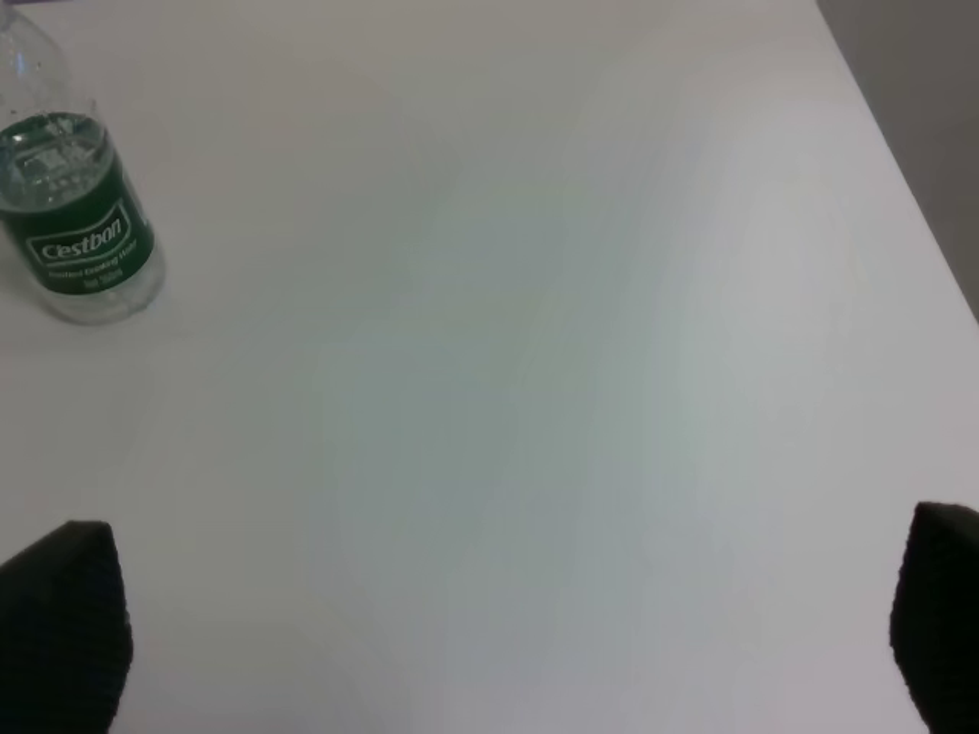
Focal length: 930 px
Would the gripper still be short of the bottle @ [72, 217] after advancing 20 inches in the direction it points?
no
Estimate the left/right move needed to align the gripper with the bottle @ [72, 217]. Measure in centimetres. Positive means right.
-12.4
